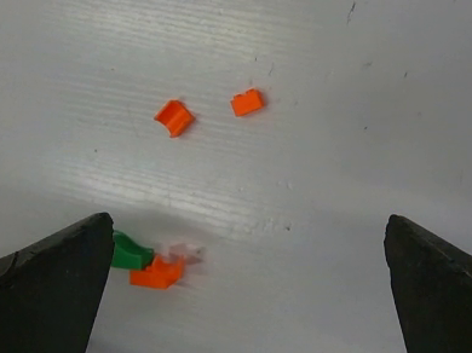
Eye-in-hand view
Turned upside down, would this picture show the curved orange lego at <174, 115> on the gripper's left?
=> no
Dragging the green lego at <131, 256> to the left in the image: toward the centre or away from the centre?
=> away from the centre
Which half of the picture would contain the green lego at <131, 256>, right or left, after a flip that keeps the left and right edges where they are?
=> left
